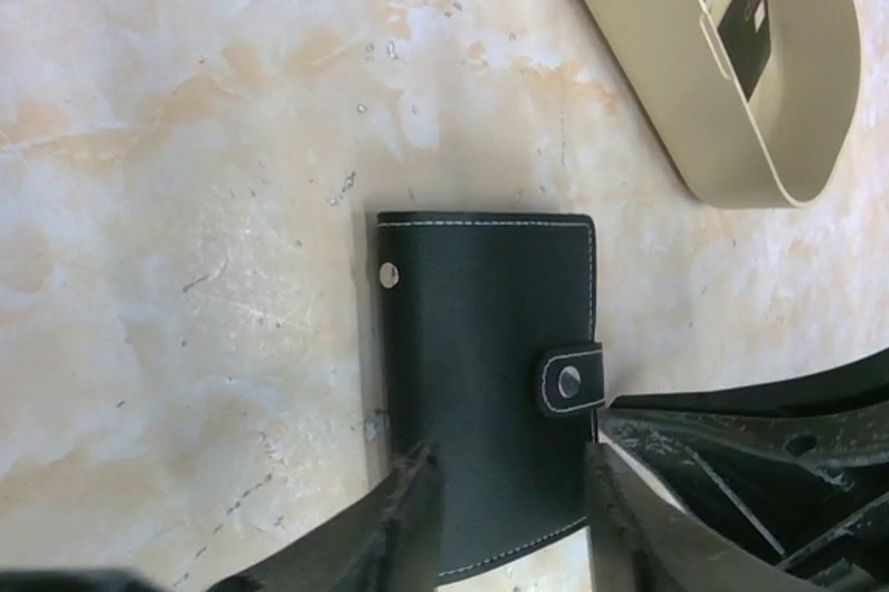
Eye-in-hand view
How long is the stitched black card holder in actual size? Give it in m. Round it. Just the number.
0.11

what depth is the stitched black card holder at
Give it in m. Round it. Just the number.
0.19

